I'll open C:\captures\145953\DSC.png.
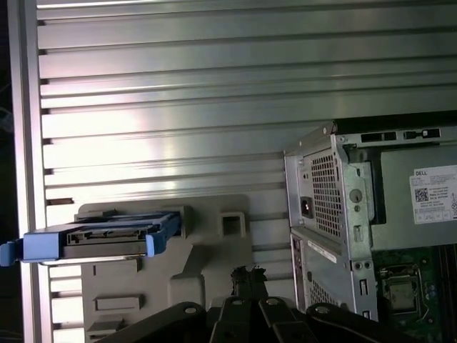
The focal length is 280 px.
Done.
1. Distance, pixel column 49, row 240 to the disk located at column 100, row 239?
The distance of pixel column 49, row 240 from the disk located at column 100, row 239 is about 3.7 cm.
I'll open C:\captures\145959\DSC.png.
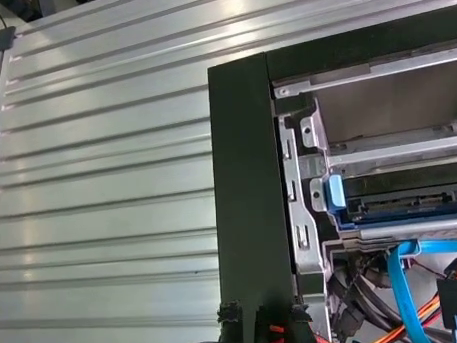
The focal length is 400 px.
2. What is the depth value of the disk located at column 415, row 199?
The depth of the disk located at column 415, row 199 is 19.8 cm.
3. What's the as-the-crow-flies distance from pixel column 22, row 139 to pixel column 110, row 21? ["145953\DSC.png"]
As the crow flies, pixel column 22, row 139 to pixel column 110, row 21 is 19.4 cm.
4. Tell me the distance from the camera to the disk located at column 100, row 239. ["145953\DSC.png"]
The depth of the disk located at column 100, row 239 is 21.1 cm.
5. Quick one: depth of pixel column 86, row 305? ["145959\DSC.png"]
In camera coordinates, pixel column 86, row 305 has a depth of 41.1 cm.
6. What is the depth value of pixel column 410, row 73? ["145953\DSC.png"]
The image puts pixel column 410, row 73 at a depth of 38.2 cm.
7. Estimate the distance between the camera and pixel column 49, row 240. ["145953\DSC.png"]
Pixel column 49, row 240 lies at roughly 20.6 cm from the camera.
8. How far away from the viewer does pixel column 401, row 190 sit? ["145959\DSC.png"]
Measured from the camera, pixel column 401, row 190 is 20.0 cm away.
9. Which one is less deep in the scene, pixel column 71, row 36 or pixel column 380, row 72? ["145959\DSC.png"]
Of pixel column 71, row 36 and pixel column 380, row 72, the lower depth value goes to pixel column 380, row 72.
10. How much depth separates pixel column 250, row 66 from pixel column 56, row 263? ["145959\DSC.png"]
Compared with pixel column 250, row 66, pixel column 56, row 263 is farther from the lens by 21.7 cm.
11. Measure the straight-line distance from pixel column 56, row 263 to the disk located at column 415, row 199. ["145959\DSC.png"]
The straight-line distance between pixel column 56, row 263 and the disk located at column 415, row 199 is 38.2 cm.
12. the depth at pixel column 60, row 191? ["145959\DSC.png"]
Measured from the camera, pixel column 60, row 191 is 46.3 cm away.
